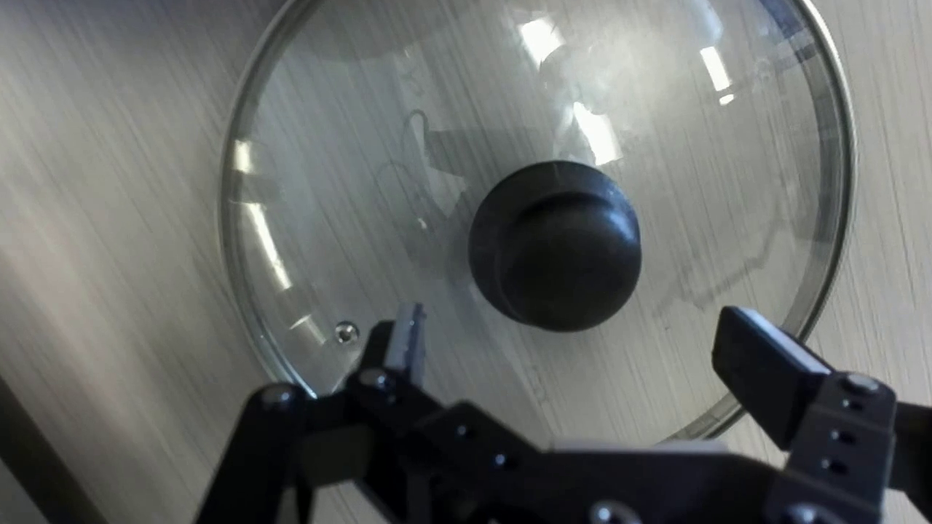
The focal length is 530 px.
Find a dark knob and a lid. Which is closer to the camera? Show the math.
Dark knob: at (555, 233), depth: about 15.9 cm
Lid: at (551, 166), depth: about 18.0 cm
Comparison: 15.9 < 18.0
Answer: dark knob
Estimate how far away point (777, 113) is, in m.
0.216
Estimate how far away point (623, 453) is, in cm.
9.7
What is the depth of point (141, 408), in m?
0.239
